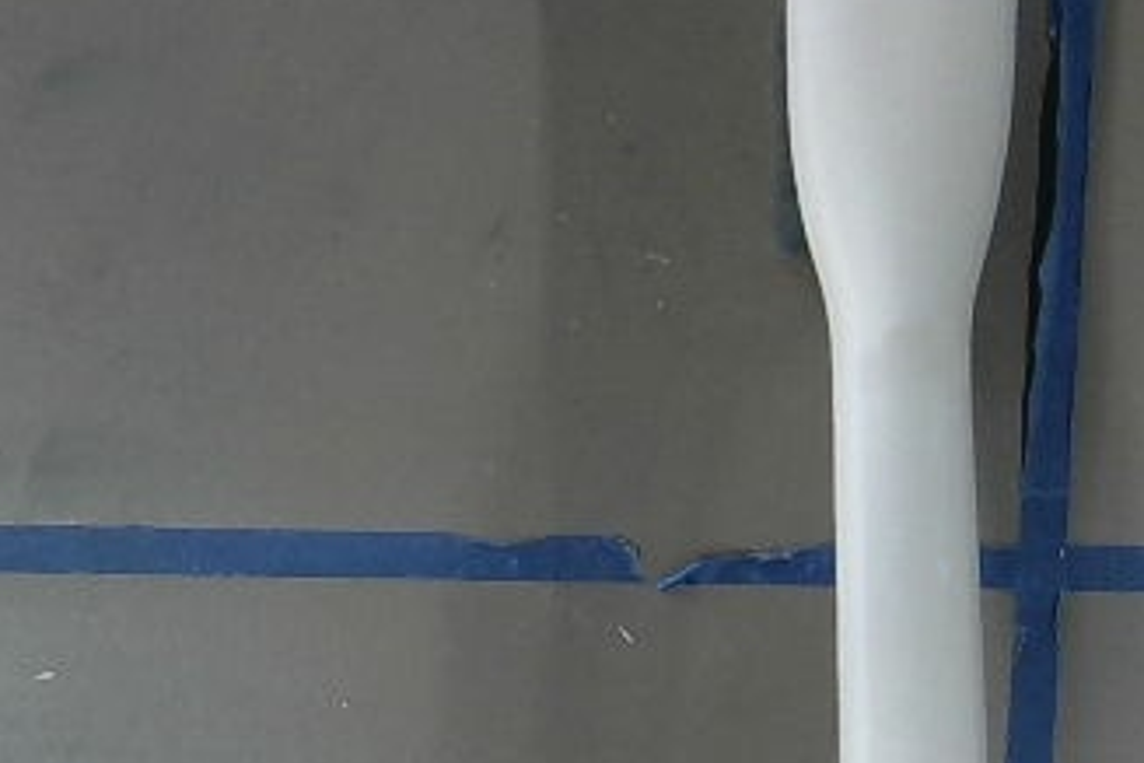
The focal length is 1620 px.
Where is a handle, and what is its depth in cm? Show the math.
Pixel: (907, 558)
Endpoints: (841, 701), (981, 699)
Size in pixels = sqrt((981 - 841)^2 + (701 - 699)^2) = 140 px
Physical size ≈ 2.3 cm
Depth = focal length * physical size / size in pixels = 1620 * 2.3 / 140 = 26.6 cm
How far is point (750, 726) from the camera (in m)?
0.342
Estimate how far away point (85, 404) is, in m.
0.332
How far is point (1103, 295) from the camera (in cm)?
32.7
